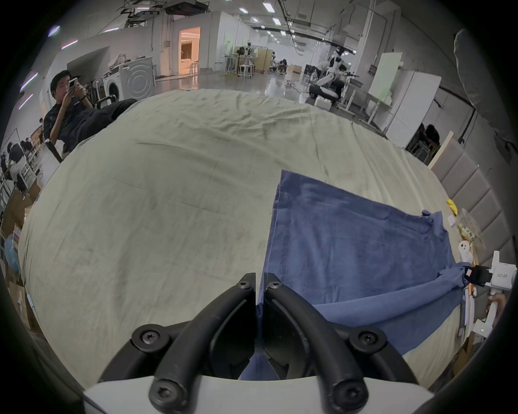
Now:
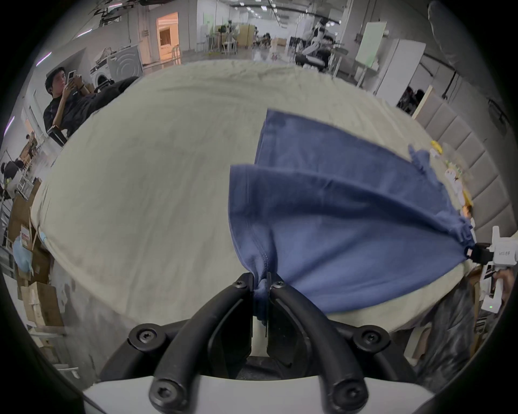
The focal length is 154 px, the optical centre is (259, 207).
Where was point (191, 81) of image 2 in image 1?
[173, 132]
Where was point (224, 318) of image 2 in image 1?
on the gripper
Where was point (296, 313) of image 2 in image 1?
on the gripper
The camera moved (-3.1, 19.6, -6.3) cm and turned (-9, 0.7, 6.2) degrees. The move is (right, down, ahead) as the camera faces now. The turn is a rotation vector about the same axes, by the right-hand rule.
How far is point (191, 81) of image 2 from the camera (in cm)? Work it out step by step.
Match in image 1: (173, 132)
Lens distortion: too large to triangulate
Estimated depth ≈ 36.7 cm
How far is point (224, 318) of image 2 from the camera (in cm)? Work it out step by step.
Match in image 1: it moves with the camera, so can't triangulate
Estimated depth ≈ 5.9 cm
